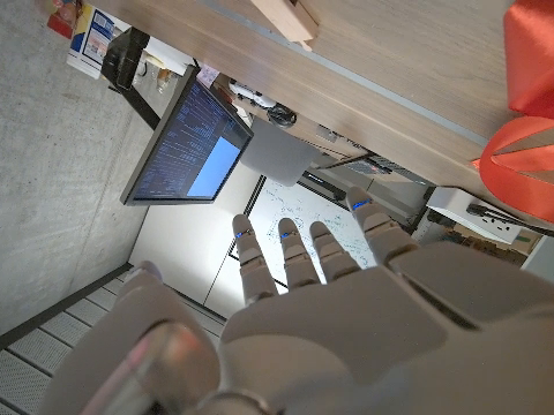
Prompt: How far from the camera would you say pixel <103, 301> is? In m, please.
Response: Depth: 1.798 m.

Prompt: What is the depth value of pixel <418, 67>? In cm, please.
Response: About 26.1 cm.

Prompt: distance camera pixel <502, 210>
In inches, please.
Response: Looks like 21.1 in.

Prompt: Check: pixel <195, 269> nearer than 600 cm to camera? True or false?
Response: True

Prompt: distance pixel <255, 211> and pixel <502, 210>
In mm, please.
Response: About 1685 mm, straight-line.

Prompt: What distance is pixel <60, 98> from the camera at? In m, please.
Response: Estimated at 1.025 m.

